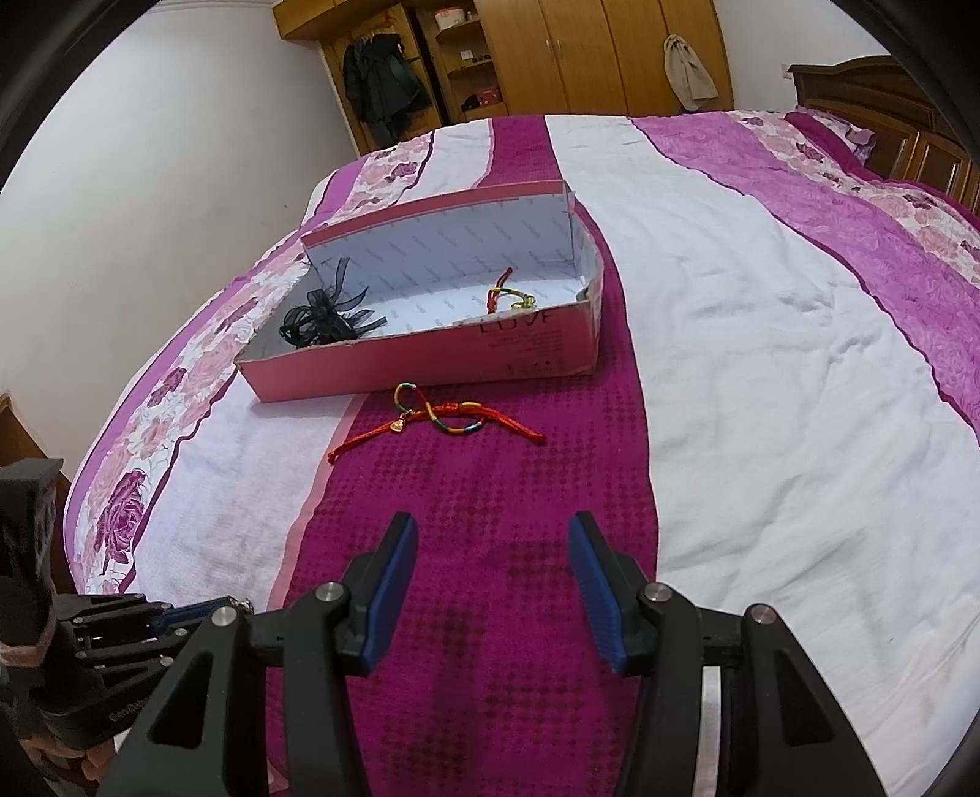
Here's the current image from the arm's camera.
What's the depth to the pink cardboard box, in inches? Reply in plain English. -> Somewhere near 12.3in.
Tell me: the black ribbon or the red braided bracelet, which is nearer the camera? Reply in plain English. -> The red braided bracelet is closer to the camera.
